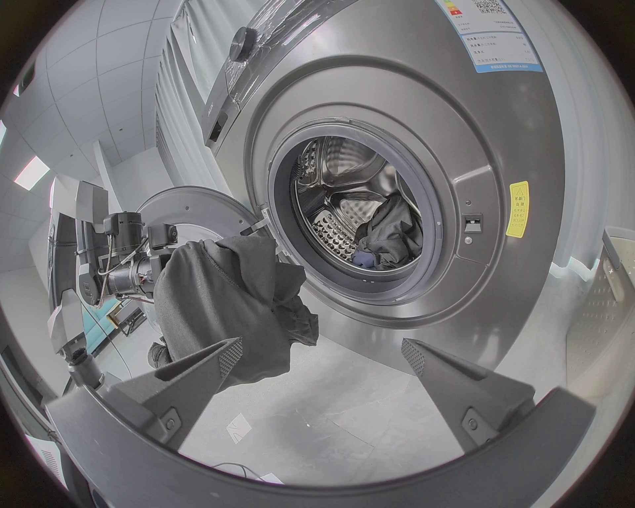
<question>Can you tell how much farther the camera is from point <329, 298> than from point <226, 203>? Spell it out.</question>
<answer>Eight centimetres.</answer>
<question>please estimate depth for point <218, 292>
Spell it out.</question>
<answer>Fifteen centimetres.</answer>
<question>How far are point <235, 118> and point <329, 298> from each other? Spell it out.</question>
<answer>Forty-five centimetres.</answer>
<question>How far back from the lens is point <235, 118>? Spell it out.</question>
<answer>Twenty-five centimetres.</answer>
<question>For this image, determine the depth of point <400, 150>. Spell it out.</question>
<answer>Fifteen centimetres.</answer>
<question>What depth would a depth sensor at the camera report for point <308, 355>? Spell it out.</question>
<answer>Sixty-one centimetres.</answer>
<question>Could you estimate how far point <444, 183> is from the camera? Spell it out.</question>
<answer>Fourteen centimetres.</answer>
<question>I need the actual distance from point <400, 150> to point <226, 203>, not the on-screen one. Spell it out.</question>
<answer>Thirty-five centimetres.</answer>
